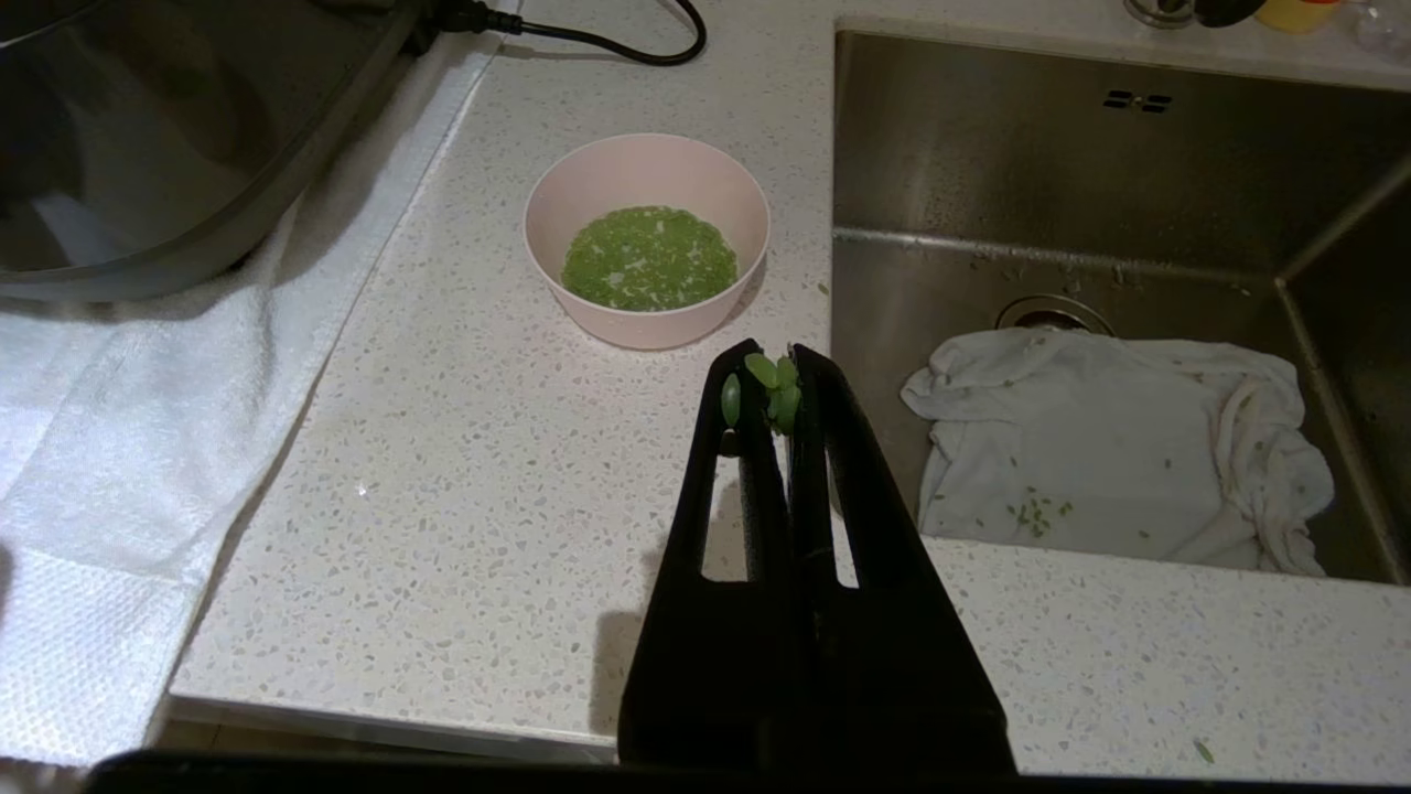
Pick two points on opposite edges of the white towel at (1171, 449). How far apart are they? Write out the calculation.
True size ≈ 34.1 cm
Opposite edges: (933, 426), (1325, 465)
Apparent size = √((1325 − 933)² + (465 − 426)²) = 394 px
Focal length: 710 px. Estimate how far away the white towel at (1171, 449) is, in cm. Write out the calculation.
Depth = focal length × true size / apparent size = 710 × 34.1 / 394 = 61.4 cm
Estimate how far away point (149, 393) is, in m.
0.328
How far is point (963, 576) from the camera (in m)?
0.313
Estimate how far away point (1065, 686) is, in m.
0.290
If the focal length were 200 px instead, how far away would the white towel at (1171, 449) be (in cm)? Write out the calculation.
Depth = focal length × true size / apparent size = 200 × 34.1 / 394 = 17.3 cm
